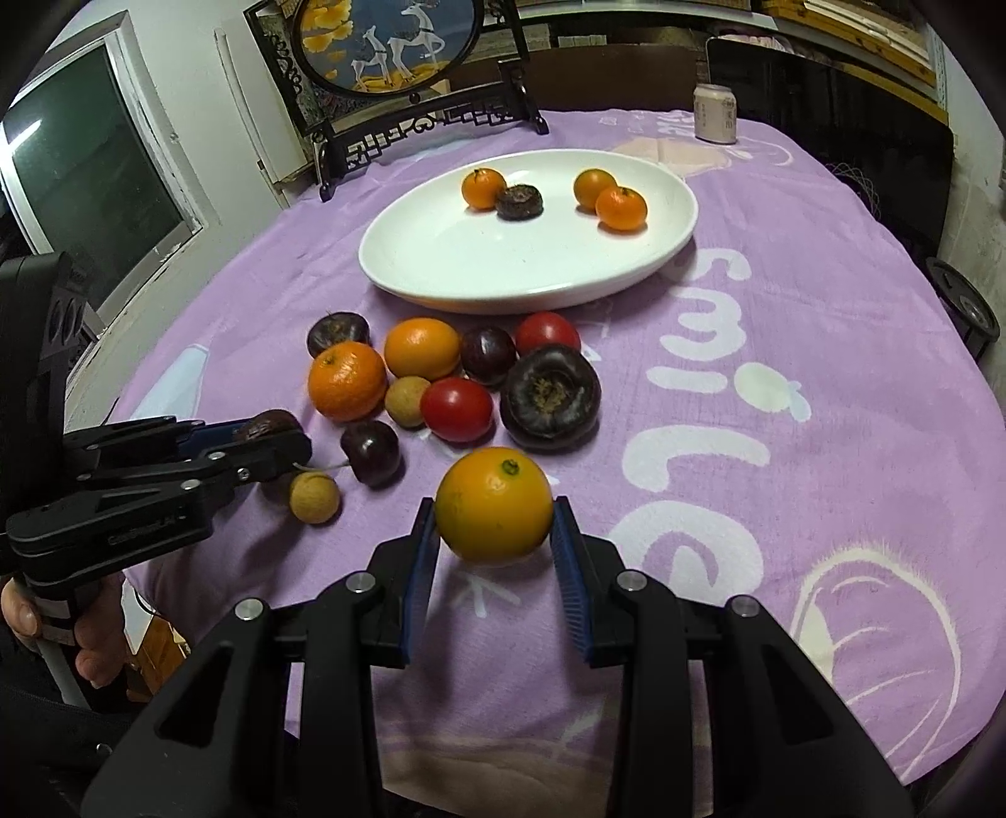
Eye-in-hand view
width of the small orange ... 3.3 cm
